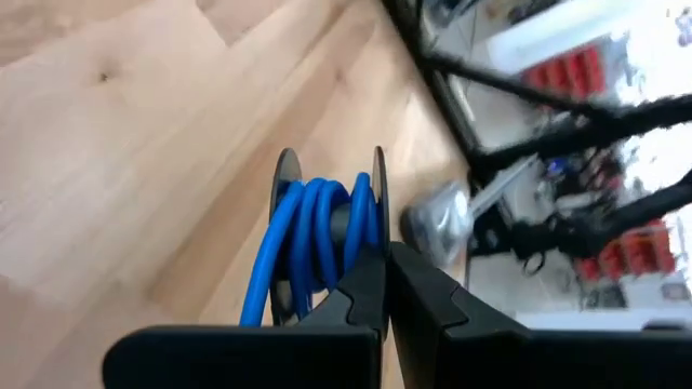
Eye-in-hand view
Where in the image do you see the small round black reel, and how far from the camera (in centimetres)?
(341,225), 10.9 cm
